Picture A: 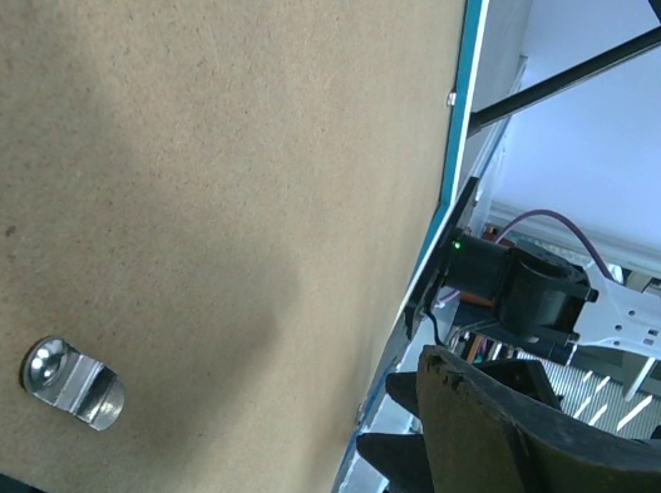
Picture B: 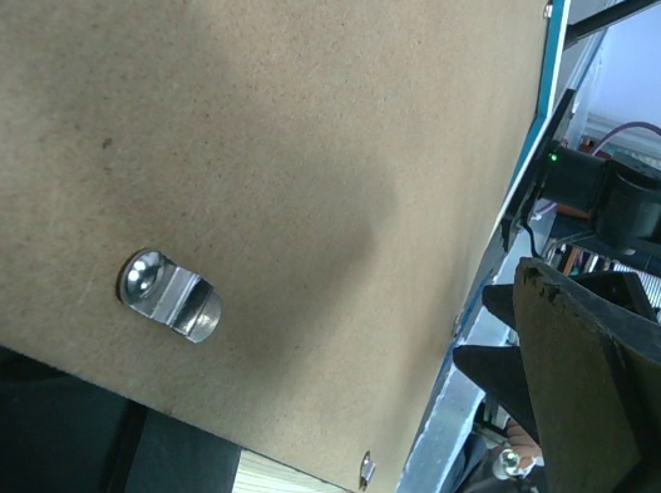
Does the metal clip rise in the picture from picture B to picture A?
No

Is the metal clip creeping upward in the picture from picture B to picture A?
No

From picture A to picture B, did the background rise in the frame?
Yes

